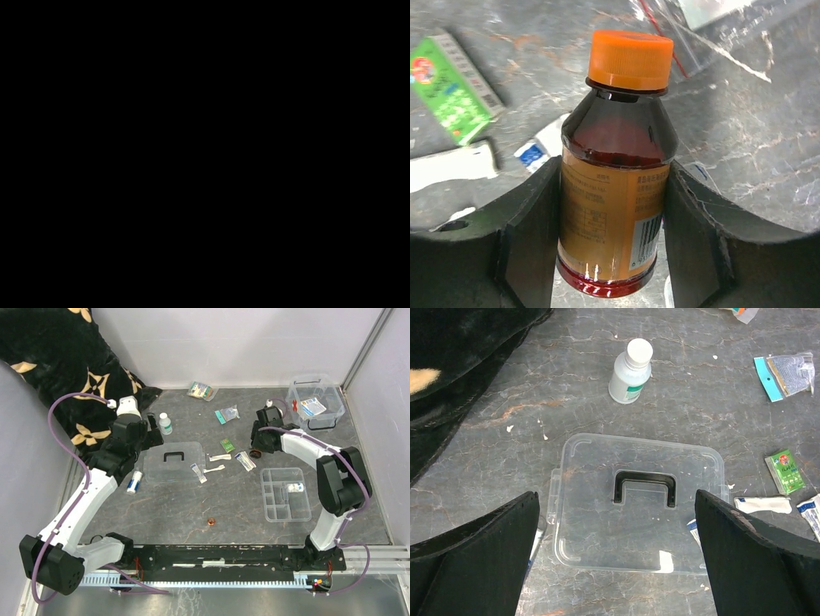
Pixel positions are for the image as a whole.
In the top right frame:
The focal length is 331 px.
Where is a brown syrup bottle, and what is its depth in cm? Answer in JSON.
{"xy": [617, 194], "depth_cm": 11.2}
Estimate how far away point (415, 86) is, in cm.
19.1
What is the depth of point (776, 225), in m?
0.074
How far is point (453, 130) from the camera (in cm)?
19.6
